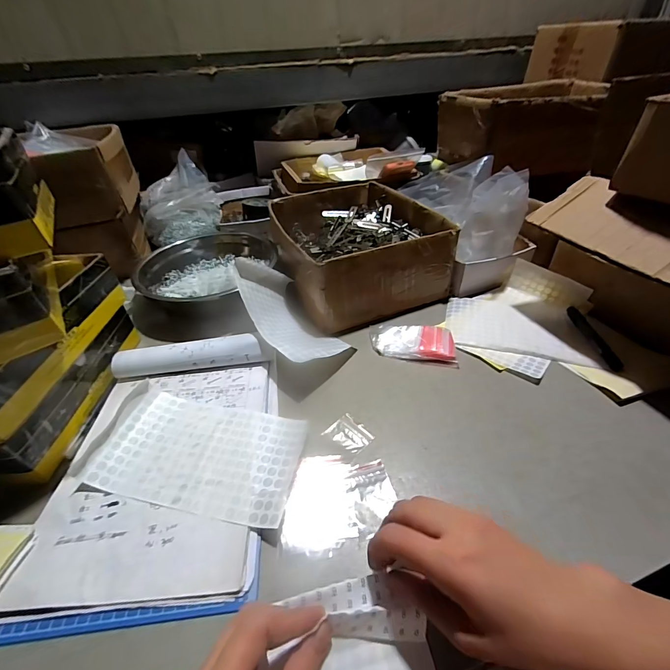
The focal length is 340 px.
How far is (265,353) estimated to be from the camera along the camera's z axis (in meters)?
0.480

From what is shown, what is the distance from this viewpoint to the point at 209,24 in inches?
26.70

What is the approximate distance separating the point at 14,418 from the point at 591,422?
0.623 meters

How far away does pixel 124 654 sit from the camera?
0.845 feet

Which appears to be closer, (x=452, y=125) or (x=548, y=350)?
(x=548, y=350)

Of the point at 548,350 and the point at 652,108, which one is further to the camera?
the point at 548,350

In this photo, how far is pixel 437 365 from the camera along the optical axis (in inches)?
19.07

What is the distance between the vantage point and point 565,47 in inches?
30.26

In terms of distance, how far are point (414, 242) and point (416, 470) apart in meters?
0.327

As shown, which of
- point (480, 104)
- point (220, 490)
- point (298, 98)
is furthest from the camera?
point (298, 98)

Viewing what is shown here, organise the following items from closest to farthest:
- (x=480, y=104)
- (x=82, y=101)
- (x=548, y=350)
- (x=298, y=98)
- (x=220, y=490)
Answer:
1. (x=220, y=490)
2. (x=548, y=350)
3. (x=480, y=104)
4. (x=82, y=101)
5. (x=298, y=98)

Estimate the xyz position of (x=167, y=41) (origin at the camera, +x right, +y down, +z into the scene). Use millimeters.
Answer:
(-336, -590, 684)

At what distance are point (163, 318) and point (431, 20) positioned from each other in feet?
2.954

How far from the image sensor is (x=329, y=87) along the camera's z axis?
2.710ft

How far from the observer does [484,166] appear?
0.618 m

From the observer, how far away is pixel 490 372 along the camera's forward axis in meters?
0.466

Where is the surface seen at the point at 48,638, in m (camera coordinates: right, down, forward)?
(-0.227, 0.240, 0.269)

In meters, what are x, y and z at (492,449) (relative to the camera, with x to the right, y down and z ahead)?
(0.176, 0.128, 0.380)

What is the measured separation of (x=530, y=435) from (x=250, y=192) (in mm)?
860

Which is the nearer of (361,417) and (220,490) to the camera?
(220,490)

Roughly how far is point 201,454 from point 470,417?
1.048 feet

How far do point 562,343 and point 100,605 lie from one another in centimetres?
61.1

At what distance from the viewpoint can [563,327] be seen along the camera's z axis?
528 millimetres
